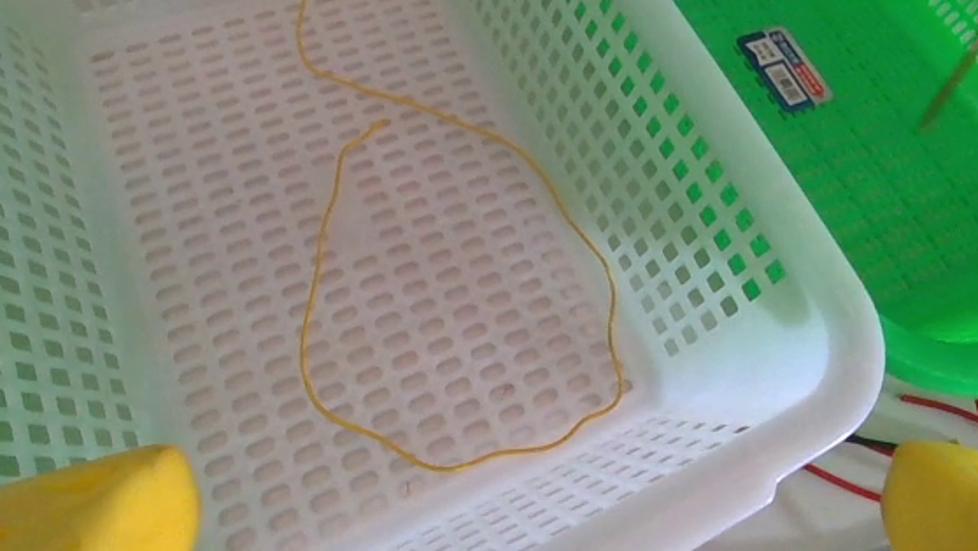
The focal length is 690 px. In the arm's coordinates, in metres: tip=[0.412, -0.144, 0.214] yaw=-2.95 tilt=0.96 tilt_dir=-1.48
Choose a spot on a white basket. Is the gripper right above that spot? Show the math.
White basket: pixel (155, 137)
Spot straight below the gripper: (485, 546)
Error right in the image ≈ -0.153 m
Error up in the image ≈ 0.175 m
Image right, in the arm's axes = (cos(yaw), sin(yaw)) = (cos(-2.95), sin(-2.95)) = (-0.982, -0.190)
Image up, in the arm's axes = (-sin(yaw), cos(yaw)) = (0.190, -0.982)
Move = error right × image right + error up × image up = -0.153 × (-0.982, -0.190) + 0.175 × (0.190, -0.982) = (0.183, -0.143) m
Target = tip + move = (0.412, -0.144) + (0.183, -0.143) = (0.595, -0.287) m
Distance to move = √(0.183² + (-0.143)²) = 0.232 m
Lined up (within 0.02 m)? 0.232 ≥ 0.02, so no
